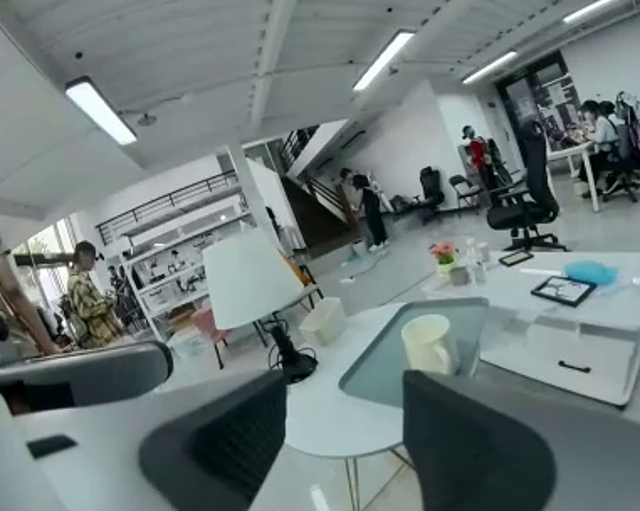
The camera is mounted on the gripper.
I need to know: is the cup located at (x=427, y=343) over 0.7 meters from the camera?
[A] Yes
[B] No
B
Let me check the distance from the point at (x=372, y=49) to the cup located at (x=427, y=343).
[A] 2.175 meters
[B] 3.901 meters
B
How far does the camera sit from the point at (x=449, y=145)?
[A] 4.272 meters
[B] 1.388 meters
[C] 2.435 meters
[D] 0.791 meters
A
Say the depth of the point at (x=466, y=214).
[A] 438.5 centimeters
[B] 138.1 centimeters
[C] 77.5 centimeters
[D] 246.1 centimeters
A
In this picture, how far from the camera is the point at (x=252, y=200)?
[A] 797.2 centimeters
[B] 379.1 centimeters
B
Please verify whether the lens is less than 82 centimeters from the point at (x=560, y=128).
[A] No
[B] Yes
A
